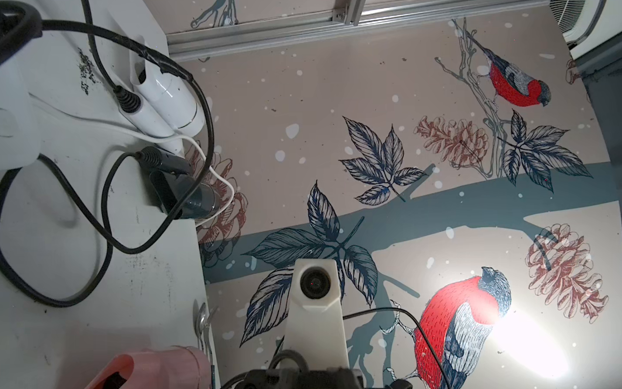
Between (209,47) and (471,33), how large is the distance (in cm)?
63.1

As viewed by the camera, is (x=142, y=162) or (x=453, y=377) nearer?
(x=142, y=162)

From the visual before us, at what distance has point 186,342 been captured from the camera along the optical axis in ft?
1.472

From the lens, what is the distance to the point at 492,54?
726mm

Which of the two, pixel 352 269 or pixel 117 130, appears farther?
pixel 352 269

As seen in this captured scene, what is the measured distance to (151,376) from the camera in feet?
0.762

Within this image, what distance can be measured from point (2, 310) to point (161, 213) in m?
0.266

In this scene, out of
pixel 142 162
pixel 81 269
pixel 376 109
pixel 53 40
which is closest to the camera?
pixel 81 269

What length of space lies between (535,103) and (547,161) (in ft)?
0.435

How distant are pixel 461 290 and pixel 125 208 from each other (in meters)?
0.661

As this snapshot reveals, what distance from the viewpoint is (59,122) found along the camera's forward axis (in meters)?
0.278

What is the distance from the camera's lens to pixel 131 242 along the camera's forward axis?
354 mm

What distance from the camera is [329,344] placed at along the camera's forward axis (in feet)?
0.656

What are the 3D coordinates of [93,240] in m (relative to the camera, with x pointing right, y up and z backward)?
(-0.213, -0.043, -0.289)

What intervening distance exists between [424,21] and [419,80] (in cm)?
14.8

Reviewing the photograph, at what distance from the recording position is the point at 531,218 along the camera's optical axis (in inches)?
25.81

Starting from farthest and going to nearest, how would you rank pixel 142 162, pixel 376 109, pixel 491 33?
pixel 491 33
pixel 376 109
pixel 142 162

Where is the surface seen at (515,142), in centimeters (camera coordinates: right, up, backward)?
(47.1, 10.9, -67.9)

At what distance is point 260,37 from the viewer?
2.325 ft

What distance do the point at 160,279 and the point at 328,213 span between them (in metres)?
0.362

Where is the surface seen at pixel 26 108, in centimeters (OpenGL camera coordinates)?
(-19.3, 5.4, -20.6)

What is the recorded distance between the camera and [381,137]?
68.3 centimetres

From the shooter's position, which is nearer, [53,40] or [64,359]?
[64,359]
